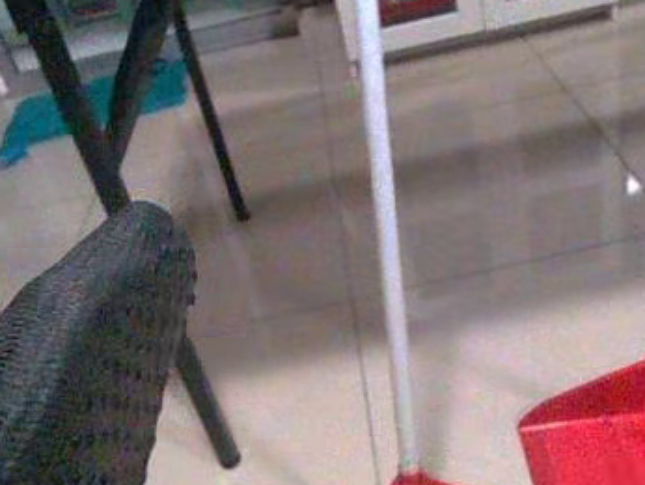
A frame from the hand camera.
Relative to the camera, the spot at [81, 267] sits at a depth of 8.1 cm.
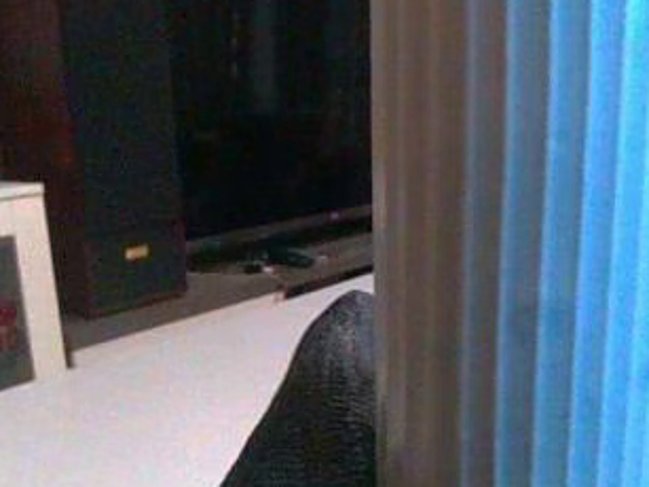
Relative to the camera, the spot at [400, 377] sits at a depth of 6.0 cm.
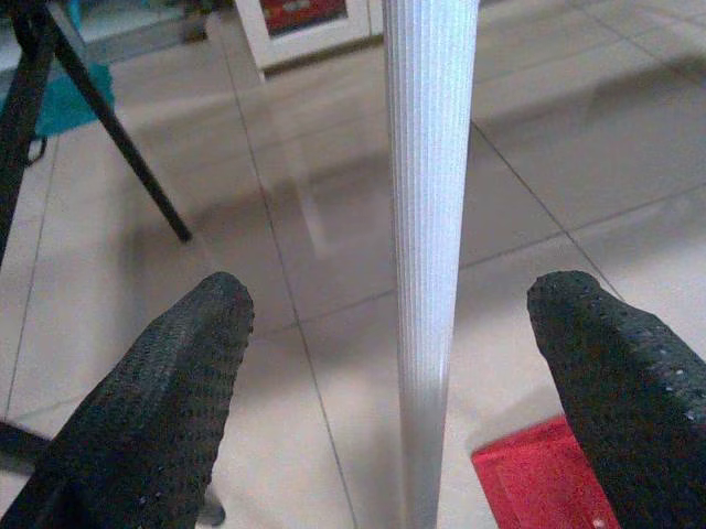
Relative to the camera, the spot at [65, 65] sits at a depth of 63.7 cm.
